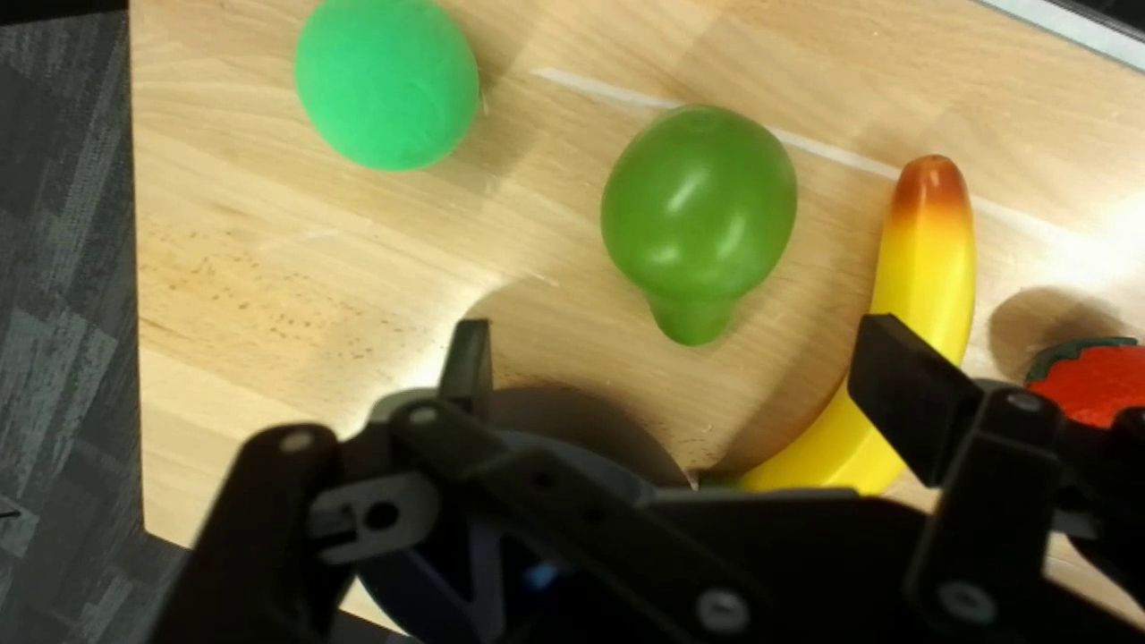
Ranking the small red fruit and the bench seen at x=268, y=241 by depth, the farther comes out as the bench.
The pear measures 61 mm across.
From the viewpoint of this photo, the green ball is 201 mm away.
